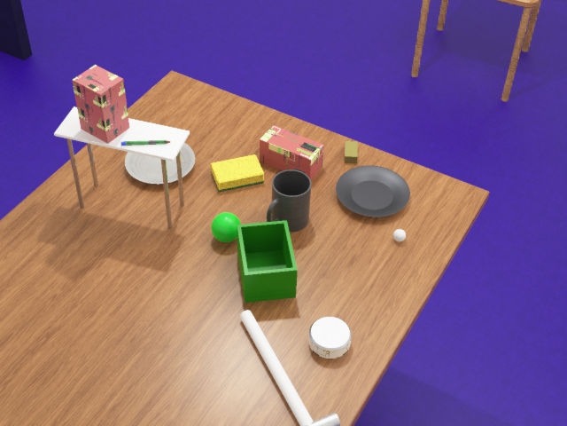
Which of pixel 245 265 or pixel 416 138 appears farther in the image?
pixel 416 138

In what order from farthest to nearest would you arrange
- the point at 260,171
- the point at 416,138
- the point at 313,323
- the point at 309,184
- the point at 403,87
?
the point at 403,87 > the point at 416,138 > the point at 260,171 > the point at 309,184 > the point at 313,323

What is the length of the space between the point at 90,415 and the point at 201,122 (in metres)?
0.88

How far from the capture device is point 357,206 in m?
2.03

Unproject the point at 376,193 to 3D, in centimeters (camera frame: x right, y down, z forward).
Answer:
(22.2, -4.7, 206.5)

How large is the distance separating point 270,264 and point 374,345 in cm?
30.0

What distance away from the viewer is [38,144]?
325.2 cm

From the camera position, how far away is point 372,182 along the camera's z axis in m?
2.09

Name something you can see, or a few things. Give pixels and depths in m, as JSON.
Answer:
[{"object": "bin", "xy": [263, 256], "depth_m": 1.917}, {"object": "ball", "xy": [225, 227], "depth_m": 1.900}]

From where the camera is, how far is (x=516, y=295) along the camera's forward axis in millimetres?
2788

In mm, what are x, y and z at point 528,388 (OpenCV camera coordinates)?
(716, 511, 2543)

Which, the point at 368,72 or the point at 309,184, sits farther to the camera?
the point at 368,72

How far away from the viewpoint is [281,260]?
75.14 inches

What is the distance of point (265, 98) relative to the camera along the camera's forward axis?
11.408 ft

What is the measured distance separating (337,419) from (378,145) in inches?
71.75

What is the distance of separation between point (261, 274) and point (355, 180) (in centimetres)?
43.5

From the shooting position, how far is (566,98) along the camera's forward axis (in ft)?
11.57

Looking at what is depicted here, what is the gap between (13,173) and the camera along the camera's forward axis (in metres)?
3.14
